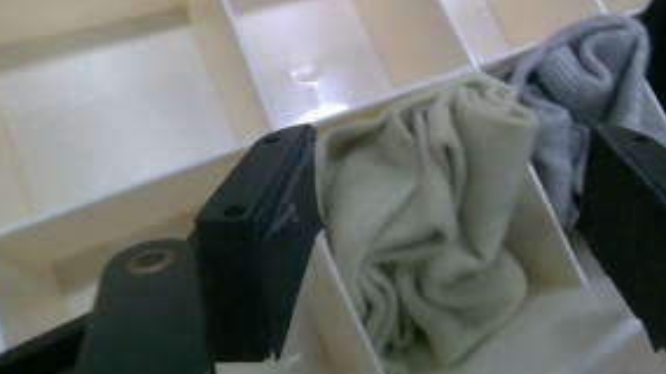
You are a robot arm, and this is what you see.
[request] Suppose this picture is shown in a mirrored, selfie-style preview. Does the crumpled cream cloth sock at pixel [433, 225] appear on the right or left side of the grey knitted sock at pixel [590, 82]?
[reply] right
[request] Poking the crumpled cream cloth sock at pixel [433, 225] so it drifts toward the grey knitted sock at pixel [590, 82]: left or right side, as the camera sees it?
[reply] left
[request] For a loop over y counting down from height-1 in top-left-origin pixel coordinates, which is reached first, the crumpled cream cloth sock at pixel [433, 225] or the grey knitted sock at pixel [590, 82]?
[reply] the crumpled cream cloth sock
